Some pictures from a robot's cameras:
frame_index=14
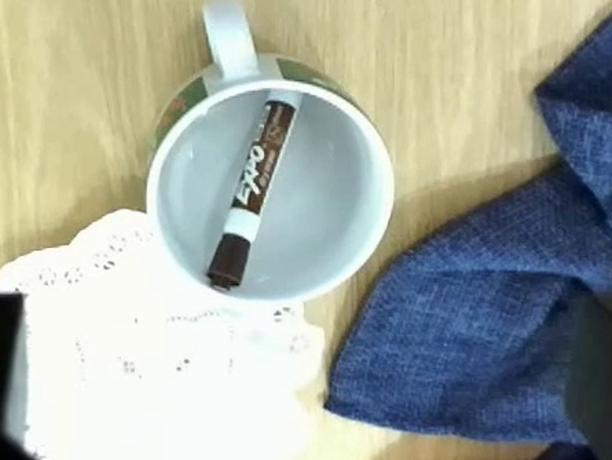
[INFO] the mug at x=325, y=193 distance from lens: 22.1 inches
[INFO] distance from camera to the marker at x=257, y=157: 20.2 inches
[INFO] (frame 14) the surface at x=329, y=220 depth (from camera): 21.7 inches
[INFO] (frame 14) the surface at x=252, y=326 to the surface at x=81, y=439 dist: 5.2 inches
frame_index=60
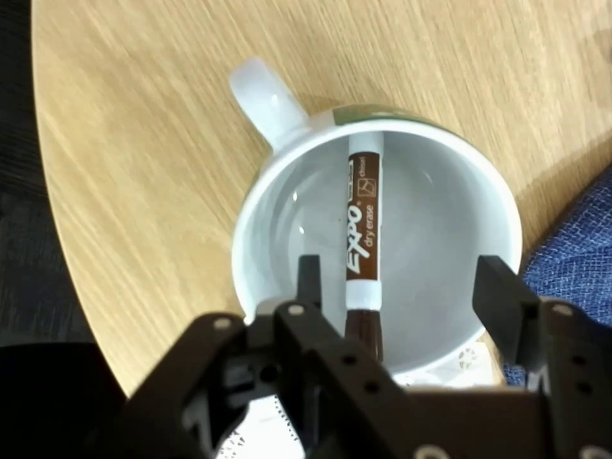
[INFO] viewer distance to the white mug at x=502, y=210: 7.5 inches
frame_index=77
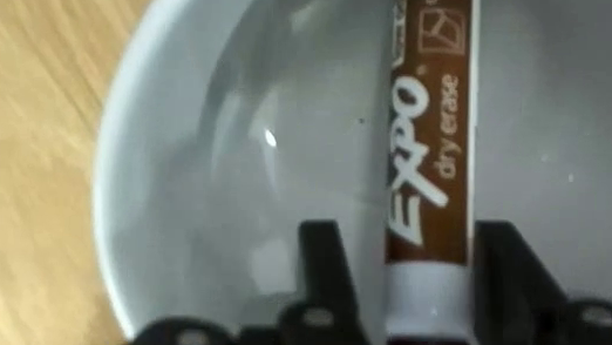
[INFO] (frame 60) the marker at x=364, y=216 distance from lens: 7.6 inches
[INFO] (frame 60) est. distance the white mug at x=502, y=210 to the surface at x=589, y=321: 3.1 inches
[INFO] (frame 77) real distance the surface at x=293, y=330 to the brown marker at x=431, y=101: 2.2 inches
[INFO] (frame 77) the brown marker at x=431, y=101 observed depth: 6.3 inches
